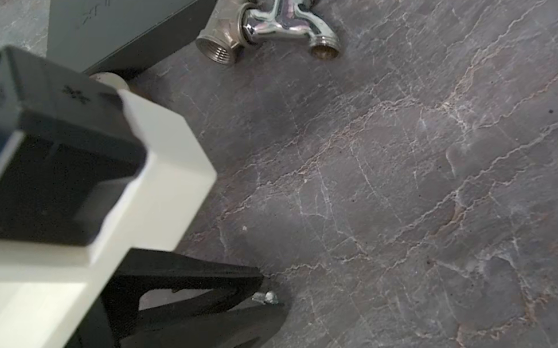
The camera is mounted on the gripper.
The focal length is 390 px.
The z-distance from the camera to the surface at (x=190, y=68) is 305 millimeters.
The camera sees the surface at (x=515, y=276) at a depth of 148 millimeters.
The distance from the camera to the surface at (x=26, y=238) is 109 millimeters.
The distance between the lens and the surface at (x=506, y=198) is 158 millimeters.
